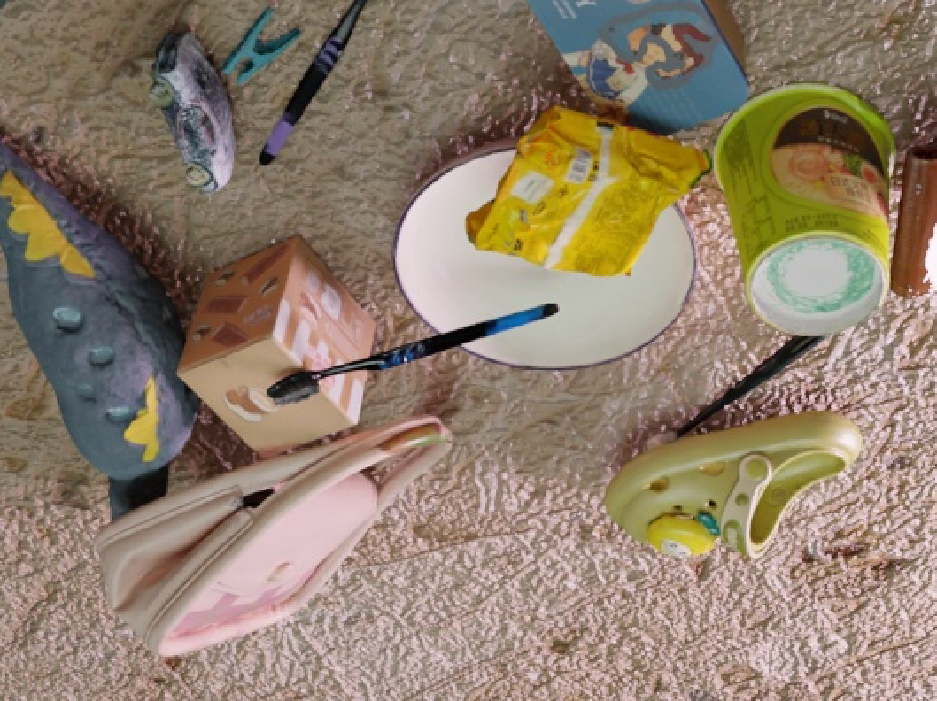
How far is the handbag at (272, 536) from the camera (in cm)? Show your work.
Opposite edges: (100, 574), (451, 445)
Physical span: about 25.5 cm
Span in the image = sqrt((451 - 100)^2 + (574 - 445)^2) = 374 px
Focal length: about 1630 px
Depth = focal length * physical span / span in the image = 1630 * 25.5 / 374 = 111.1 cm
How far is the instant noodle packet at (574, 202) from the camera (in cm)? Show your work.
Opposite edges: (469, 236), (707, 160)
Physical span: about 14.3 cm
Span in the image = sqrt((707 - 469)^2 + (236 - 160)^2) = 250 px
Depth = focal length * physical span / span in the image = 1630 * 14.3 / 250 = 93.2 cm
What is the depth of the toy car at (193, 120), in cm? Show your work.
Opposite edges: (165, 36), (229, 182)
Physical span: about 9.4 cm
Span in the image = sqrt((229 - 165)^2 + (182 - 36)^2) = 159 px
Depth = focal length * physical span / span in the image = 1630 * 9.4 / 159 = 96.4 cm
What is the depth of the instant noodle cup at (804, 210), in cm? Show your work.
Opposite edges: (802, 84), (802, 335)
Physical span: about 14.8 cm
Span in the image = 335 - 84 = 251 px
Depth = focal length * physical span / span in the image = 1630 * 14.8 / 251 = 96.1 cm
